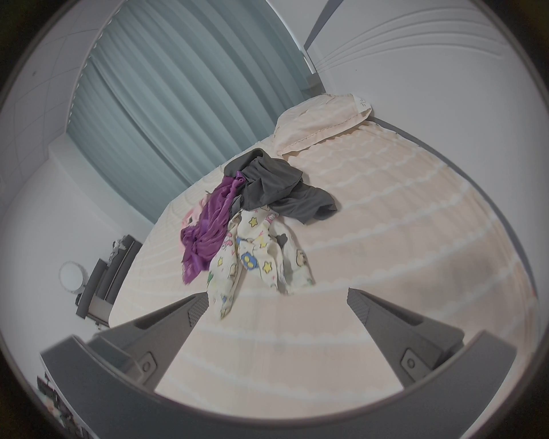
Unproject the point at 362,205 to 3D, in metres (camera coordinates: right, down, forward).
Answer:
(0.178, -0.028, 0.272)

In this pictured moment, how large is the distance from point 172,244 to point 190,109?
1.309m

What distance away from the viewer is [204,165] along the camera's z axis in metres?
1.560

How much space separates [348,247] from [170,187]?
2.262 meters

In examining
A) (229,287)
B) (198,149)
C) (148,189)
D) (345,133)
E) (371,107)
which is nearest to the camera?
(229,287)

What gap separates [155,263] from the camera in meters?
0.651

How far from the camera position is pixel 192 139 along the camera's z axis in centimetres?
133.3

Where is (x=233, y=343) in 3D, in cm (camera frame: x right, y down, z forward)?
(-7.3, 22.4, 21.6)

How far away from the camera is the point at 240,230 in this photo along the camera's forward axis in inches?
13.37

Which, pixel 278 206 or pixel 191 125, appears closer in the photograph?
pixel 278 206

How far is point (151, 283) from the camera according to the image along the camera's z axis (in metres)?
0.533

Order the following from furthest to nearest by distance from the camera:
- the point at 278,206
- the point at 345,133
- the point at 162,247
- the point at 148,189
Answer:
the point at 148,189 → the point at 162,247 → the point at 345,133 → the point at 278,206

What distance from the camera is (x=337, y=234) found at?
0.265m

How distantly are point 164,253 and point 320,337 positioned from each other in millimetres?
811

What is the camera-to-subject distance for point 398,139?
30.5 cm

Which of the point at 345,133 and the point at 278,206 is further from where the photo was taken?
the point at 345,133

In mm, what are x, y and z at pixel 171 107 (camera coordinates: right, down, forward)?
(-1030, -1128, 1062)

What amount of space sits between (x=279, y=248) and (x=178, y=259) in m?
0.469

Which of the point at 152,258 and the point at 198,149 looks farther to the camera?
the point at 198,149

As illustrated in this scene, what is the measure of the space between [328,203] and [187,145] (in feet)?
5.615

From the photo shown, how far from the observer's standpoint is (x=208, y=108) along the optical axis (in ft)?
3.669

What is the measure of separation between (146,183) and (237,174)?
2213 millimetres

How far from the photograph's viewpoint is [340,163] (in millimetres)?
391
